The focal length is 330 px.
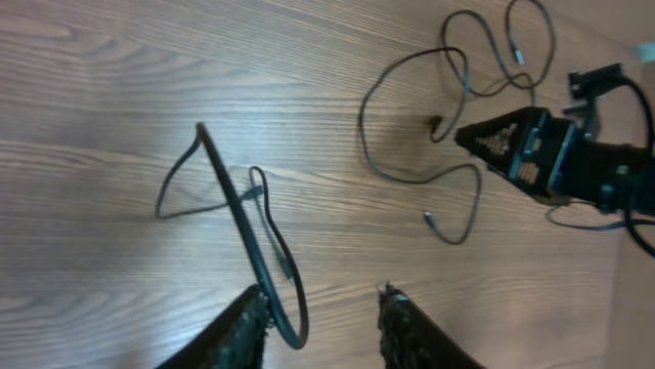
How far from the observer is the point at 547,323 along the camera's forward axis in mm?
726

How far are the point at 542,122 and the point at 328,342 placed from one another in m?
0.41

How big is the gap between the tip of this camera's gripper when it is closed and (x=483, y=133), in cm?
30.6

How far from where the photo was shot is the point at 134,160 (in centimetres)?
37.7

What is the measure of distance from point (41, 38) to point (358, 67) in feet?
1.22

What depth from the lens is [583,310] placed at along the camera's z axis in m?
0.79

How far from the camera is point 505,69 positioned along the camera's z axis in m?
0.62

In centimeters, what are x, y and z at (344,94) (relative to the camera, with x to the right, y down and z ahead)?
(2.3, -13.1, 48.3)

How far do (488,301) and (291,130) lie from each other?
19.97 inches

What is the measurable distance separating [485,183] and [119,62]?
597 millimetres

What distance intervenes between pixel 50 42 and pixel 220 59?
0.17 meters

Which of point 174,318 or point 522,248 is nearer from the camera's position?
point 174,318

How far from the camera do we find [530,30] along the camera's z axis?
0.64m

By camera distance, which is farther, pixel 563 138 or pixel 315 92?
pixel 315 92

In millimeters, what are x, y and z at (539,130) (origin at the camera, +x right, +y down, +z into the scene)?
(195, -50, 305)

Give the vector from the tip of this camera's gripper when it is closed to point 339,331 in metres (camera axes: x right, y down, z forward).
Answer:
(0.017, 0.189, 0.410)

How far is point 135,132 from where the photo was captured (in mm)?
376

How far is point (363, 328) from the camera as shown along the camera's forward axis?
524 mm

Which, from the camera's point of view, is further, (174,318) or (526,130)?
(174,318)

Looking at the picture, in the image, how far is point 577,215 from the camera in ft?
2.46

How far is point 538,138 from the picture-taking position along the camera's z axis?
0.31m

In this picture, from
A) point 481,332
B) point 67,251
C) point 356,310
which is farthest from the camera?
point 481,332

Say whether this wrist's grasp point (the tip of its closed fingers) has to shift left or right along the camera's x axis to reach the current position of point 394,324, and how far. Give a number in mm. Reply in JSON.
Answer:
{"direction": "right", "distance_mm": 17}

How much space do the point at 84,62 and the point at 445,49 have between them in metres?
0.51

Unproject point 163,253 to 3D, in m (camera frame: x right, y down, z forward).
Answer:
(-0.198, 0.082, 0.396)

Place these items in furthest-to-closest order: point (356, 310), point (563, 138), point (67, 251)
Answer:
point (356, 310) → point (67, 251) → point (563, 138)

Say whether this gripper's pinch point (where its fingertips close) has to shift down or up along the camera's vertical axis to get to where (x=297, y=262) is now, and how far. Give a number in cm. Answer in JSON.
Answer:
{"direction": "down", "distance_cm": 7.6}
